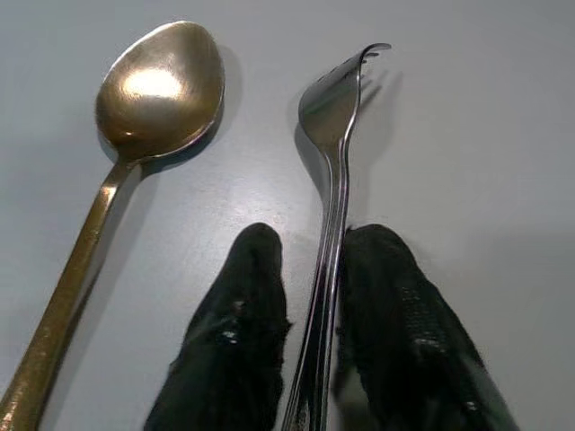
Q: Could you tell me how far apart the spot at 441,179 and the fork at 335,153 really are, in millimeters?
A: 36 millimeters
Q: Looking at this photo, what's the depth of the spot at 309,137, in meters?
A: 0.110 meters
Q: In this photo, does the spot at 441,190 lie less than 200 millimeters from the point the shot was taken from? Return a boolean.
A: true
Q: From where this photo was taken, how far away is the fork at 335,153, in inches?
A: 4.2 inches
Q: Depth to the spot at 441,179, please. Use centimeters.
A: 11.5 centimeters
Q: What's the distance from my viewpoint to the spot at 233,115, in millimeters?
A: 121 millimeters
